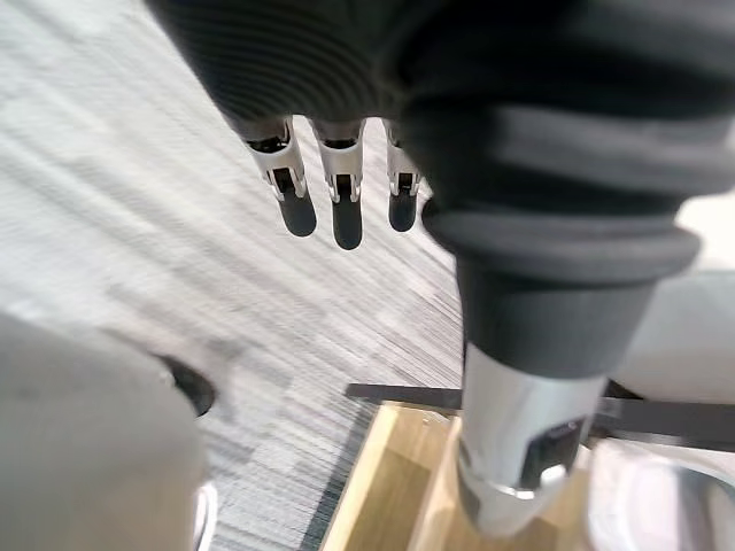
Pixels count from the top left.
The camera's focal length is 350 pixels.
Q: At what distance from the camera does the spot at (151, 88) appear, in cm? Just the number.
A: 55.2
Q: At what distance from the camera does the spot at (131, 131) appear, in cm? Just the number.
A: 53.2
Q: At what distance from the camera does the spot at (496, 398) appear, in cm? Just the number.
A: 6.8
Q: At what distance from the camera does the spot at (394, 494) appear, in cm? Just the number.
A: 53.3
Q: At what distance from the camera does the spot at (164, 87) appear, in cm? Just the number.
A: 56.3
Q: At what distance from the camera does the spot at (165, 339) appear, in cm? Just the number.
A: 51.1
